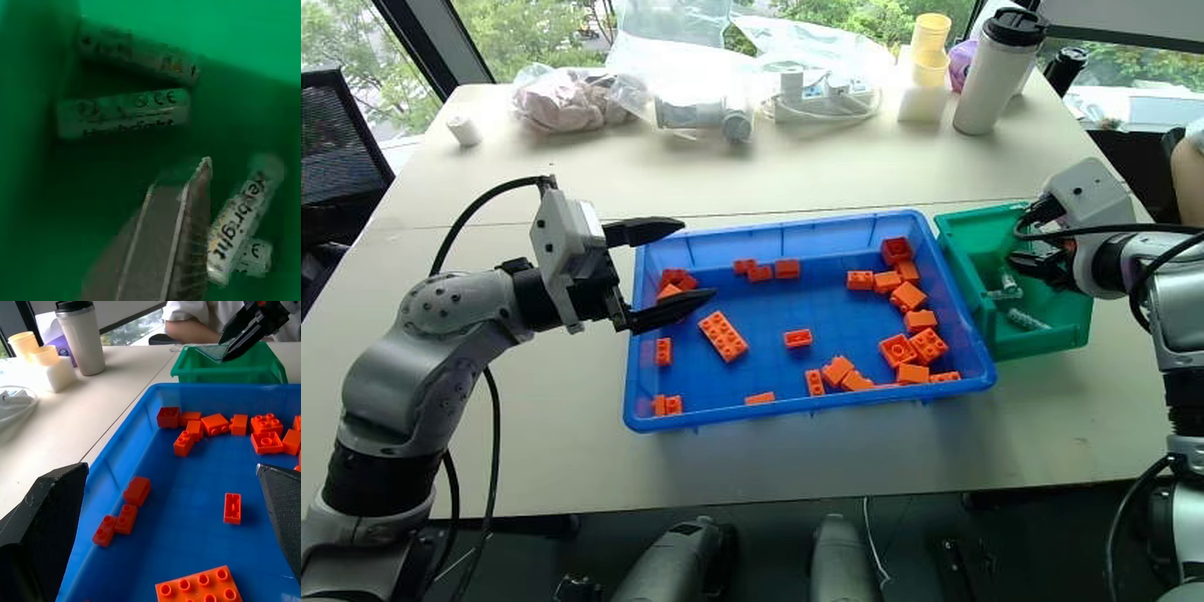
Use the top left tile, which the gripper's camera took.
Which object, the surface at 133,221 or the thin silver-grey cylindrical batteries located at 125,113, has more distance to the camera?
Between the thin silver-grey cylindrical batteries located at 125,113 and the surface at 133,221, the one that lies farther from the camera is the thin silver-grey cylindrical batteries located at 125,113.
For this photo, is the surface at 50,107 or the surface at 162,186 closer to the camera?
Of the surface at 50,107 and the surface at 162,186, the one in front from the camera's view is the surface at 162,186.
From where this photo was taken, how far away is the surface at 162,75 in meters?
Relative to the camera, the surface at 162,75 sits at a depth of 0.190 m.
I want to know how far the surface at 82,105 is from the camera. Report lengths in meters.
Seen from the camera, the surface at 82,105 lies at a depth of 0.178 m.
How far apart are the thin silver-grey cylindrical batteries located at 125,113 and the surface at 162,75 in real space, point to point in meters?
The segment joining the thin silver-grey cylindrical batteries located at 125,113 and the surface at 162,75 has a length of 0.025 m.
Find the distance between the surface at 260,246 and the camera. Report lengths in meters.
The surface at 260,246 sits 0.176 m from the camera.
